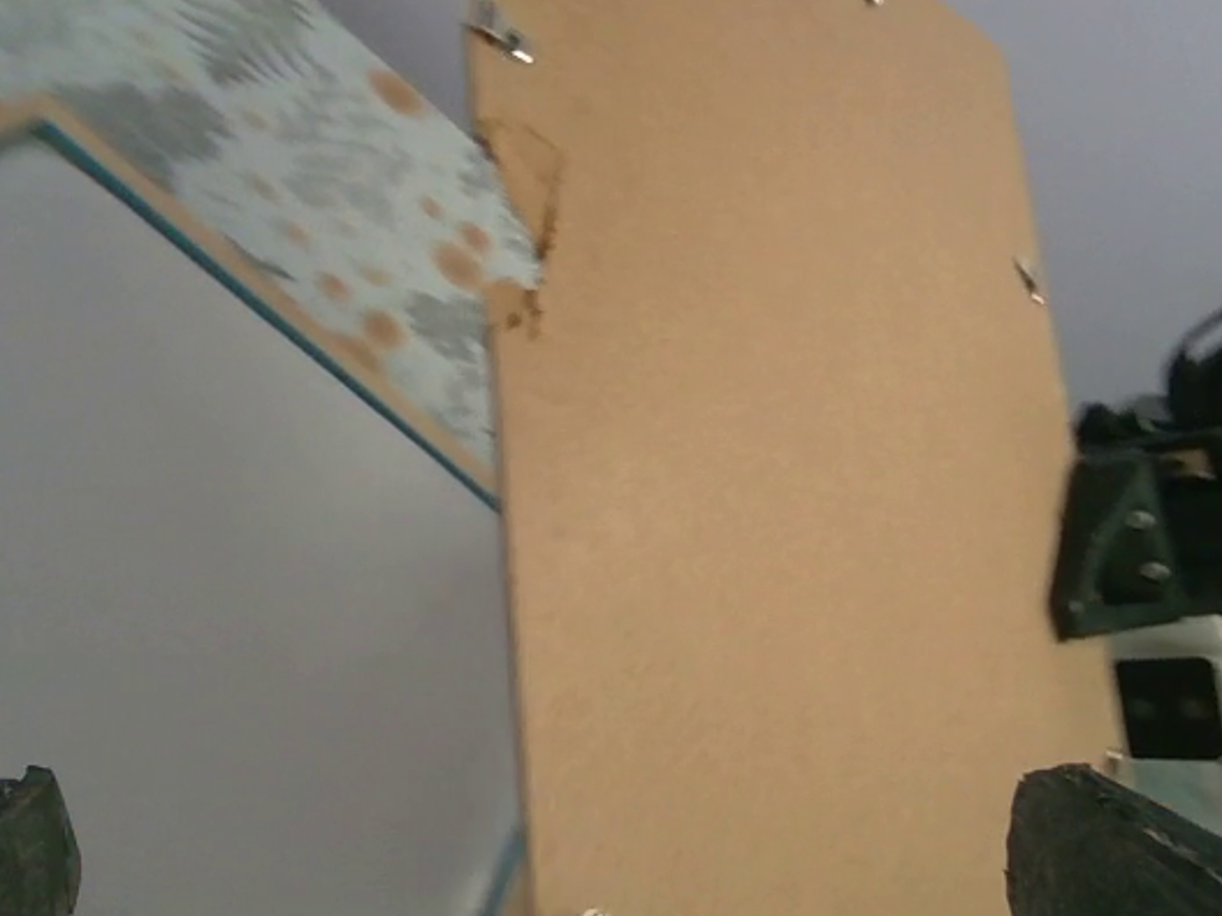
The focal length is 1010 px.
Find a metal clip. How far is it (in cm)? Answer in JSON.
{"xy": [485, 17], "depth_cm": 21.5}
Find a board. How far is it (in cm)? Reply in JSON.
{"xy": [787, 434], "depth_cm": 25.5}
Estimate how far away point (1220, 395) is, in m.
0.421
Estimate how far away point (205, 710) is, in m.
0.420
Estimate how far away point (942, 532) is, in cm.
30.2
